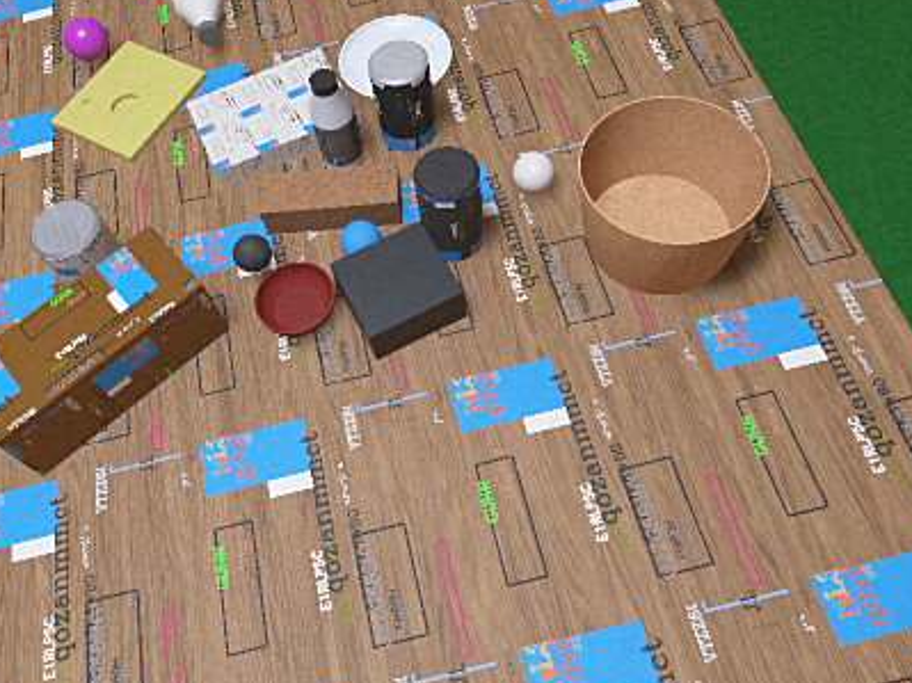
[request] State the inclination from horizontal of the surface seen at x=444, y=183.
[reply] 2 degrees
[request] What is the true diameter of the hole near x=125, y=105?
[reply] 4 cm
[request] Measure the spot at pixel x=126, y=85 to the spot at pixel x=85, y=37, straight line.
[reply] 8 cm
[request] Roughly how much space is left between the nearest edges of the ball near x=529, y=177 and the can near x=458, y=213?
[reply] 5 cm
